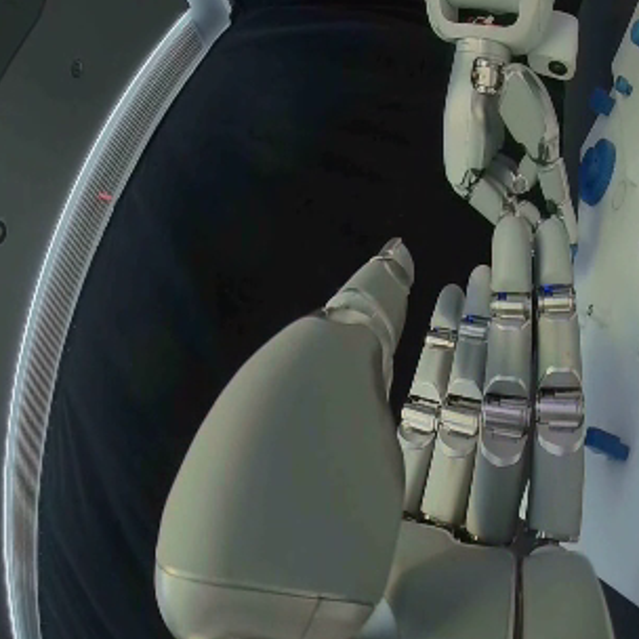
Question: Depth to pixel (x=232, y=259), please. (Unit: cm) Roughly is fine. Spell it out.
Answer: seventy-two centimetres

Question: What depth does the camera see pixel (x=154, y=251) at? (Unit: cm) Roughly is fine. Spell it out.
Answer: eighty-four centimetres

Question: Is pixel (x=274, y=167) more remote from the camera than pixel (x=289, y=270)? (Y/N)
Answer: Y

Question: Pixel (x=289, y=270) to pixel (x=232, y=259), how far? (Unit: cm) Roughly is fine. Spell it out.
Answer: seventeen centimetres

